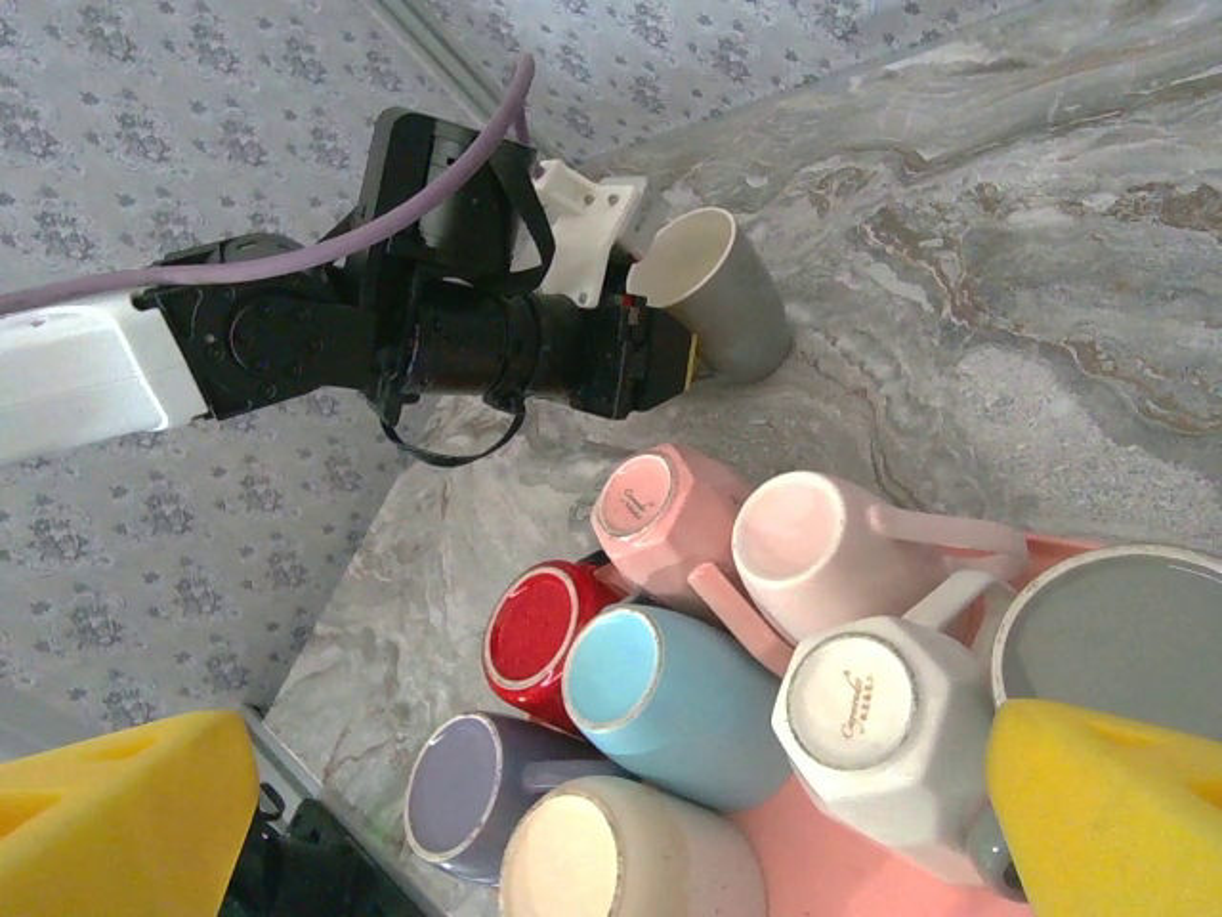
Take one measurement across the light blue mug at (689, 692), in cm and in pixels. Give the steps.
Real span ≈ 7.1 cm
Opposite edges: (647, 777), (720, 632)
Span in pixels = √((720 − 647)² + (777 − 632)²) = 162 px
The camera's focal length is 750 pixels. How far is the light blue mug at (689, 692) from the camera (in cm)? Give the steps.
Depth = focal length × real span ÷ span in pixels = 750 × 7.1 ÷ 162 = 32.9 cm
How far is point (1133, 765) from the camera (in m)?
0.071
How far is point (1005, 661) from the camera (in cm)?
21.8
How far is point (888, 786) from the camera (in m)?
0.225
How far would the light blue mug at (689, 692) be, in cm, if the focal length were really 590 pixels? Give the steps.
Depth = focal length × real span ÷ span in pixels = 590 × 7.1 ÷ 162 = 25.9 cm
